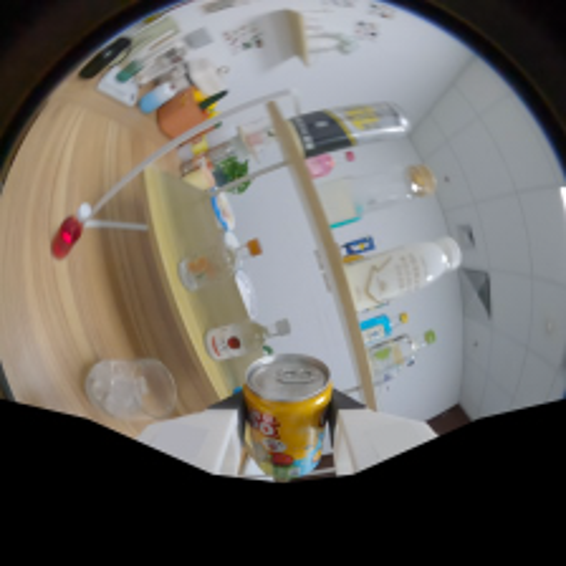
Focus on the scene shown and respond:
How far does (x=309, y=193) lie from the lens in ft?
0.596

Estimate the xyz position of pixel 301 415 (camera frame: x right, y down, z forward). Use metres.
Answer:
(0.009, 0.062, 0.090)

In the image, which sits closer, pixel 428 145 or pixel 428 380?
pixel 428 145

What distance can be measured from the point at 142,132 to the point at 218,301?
0.557 meters

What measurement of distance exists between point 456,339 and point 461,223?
133.1 cm

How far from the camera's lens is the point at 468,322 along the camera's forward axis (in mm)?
1760

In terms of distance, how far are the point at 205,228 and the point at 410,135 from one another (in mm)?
2496

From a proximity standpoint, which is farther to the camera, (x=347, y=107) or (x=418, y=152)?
(x=418, y=152)

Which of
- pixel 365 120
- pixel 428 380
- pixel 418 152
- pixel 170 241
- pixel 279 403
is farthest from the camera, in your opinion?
pixel 428 380

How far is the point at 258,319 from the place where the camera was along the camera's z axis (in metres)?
2.130

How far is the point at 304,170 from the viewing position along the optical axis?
0.585 ft

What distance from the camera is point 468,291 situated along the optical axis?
1.686 metres

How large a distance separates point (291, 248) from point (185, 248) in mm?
1772

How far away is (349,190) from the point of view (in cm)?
19.7

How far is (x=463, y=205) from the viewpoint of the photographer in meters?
1.379

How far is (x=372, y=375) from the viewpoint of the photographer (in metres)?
0.199

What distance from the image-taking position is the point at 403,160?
1.742m

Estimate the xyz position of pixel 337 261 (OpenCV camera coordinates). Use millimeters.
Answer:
(47, -20, 187)

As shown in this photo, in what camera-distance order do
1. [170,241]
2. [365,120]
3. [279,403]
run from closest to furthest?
1. [279,403]
2. [365,120]
3. [170,241]

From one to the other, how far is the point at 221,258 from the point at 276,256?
5.953 feet

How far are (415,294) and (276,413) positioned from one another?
2.261 m

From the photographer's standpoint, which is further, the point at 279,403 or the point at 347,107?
the point at 347,107

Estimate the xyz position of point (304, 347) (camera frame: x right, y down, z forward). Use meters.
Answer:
(0.211, 0.624, 2.121)
